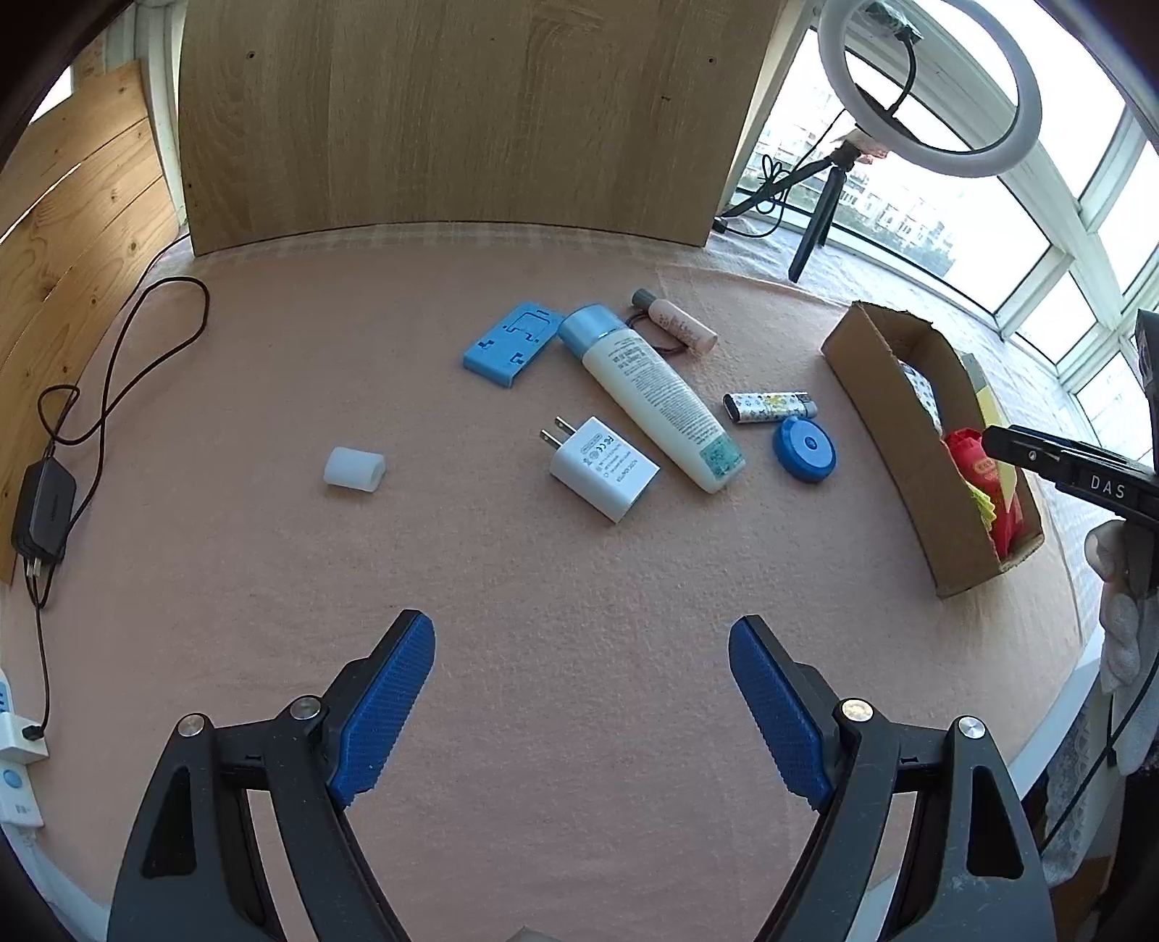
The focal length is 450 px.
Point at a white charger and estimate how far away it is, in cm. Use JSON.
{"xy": [593, 459], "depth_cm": 22.4}
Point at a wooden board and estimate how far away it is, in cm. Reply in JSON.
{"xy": [589, 148], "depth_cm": 31.1}
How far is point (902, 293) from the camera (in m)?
0.531
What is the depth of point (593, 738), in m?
0.181
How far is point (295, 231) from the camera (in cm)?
30.8
